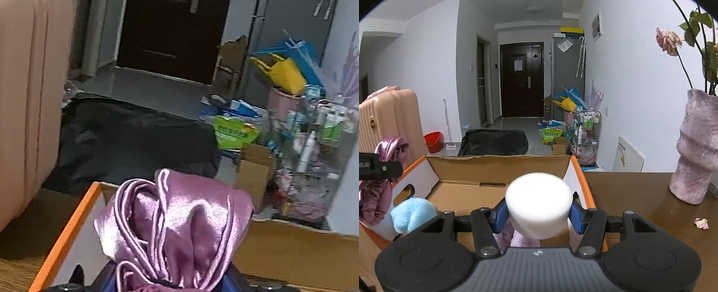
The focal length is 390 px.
[request] How much farther away does the open cardboard box seen at [330, 259] sit than the purple satin cloth seen at [174, 238]? In inches, please. Just the number.
[reply] 7.8
[request] Less than 200 inches between the lens and the spot at [285, 73]? Return a boolean.
[reply] true
[request] what depth is the spot at [155, 126] at
In inches, please. Just the number.
[reply] 43.4
[request] Need to know if the spot at [201, 187] is further from the camera than the spot at [55, 27]. Return a boolean.
[reply] false
[request] Please verify whether the lens is less than 40 inches from the spot at [277, 79]. Return a boolean.
[reply] false
